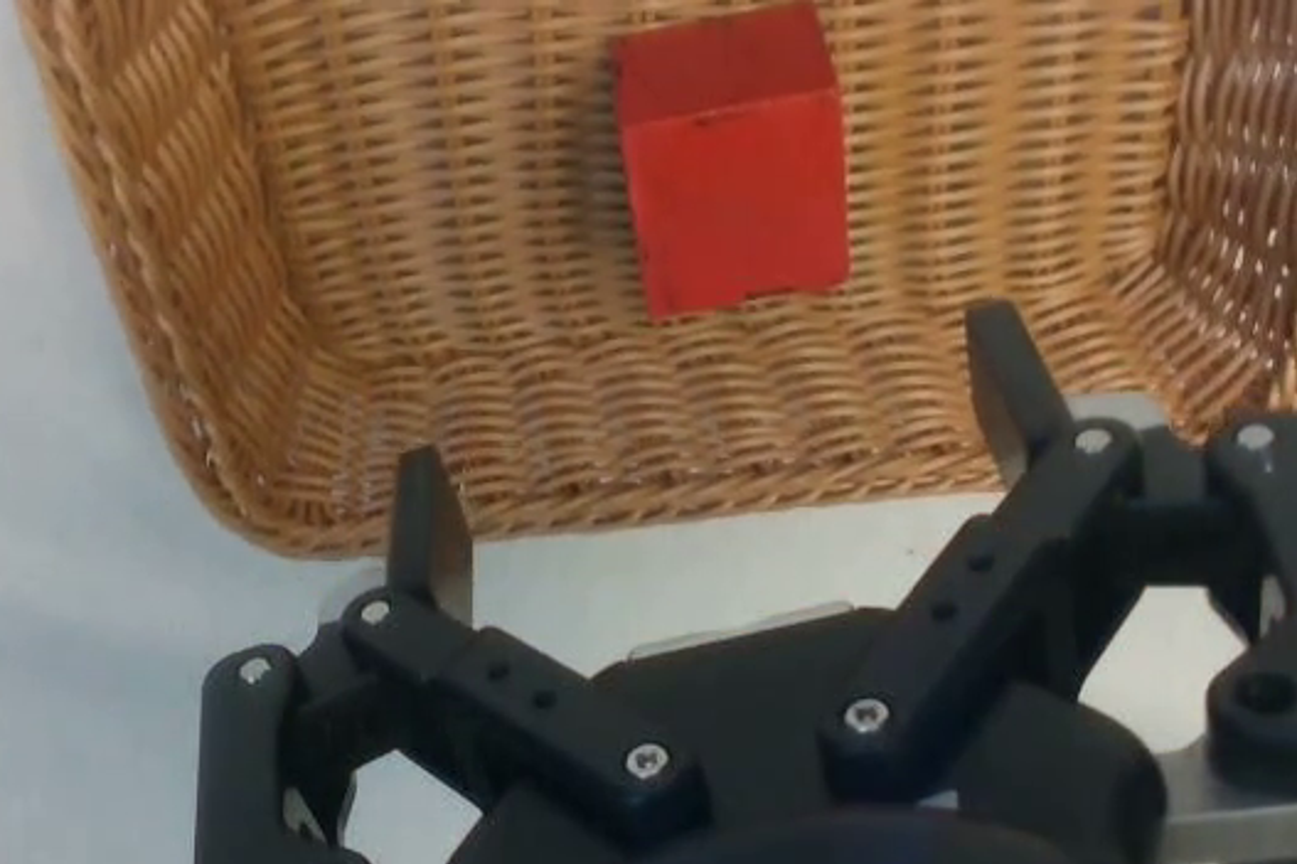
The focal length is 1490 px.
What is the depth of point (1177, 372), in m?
0.405
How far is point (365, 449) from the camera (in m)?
0.427
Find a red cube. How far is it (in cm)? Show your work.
Position in the image: (729, 104)
Endpoints: (629, 177), (843, 143)
Size in the image = √((843 − 629)² + (177 − 143)²) = 217 px
Physical size ≈ 4.8 cm
Distance from the camera = focal length × physical size ÷ size in the image = 1490 × 4.8 ÷ 217 = 33.0 cm
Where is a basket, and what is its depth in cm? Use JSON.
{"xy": [358, 210], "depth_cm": 40.4}
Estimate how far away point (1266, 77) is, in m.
0.361
